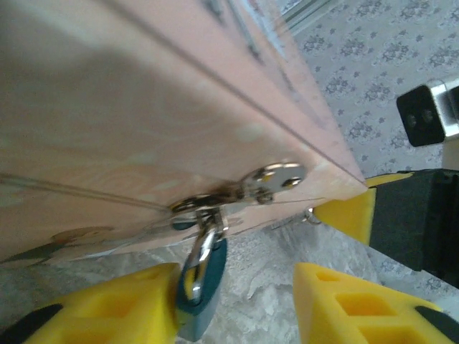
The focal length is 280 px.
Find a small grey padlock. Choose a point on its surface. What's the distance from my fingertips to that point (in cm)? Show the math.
Where the fingertips would meet: at (236, 278), depth ≈ 9.3 cm
Small grey padlock: at (199, 282), depth ≈ 7.5 cm
Ahead = object depth − fingertip depth = 7.5 − 9.3 = -1.8 cm
Right of the fingertips ≈ -1.0 cm
Down from the fingertips ≈ -0.5 cm
Distance = √(ahead² + right² + down²) = √((-1.8)² + (-1.0)² + (-0.5)²) = 2.1 cm
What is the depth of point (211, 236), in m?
0.077
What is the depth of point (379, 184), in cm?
17.1
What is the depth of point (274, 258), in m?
0.219
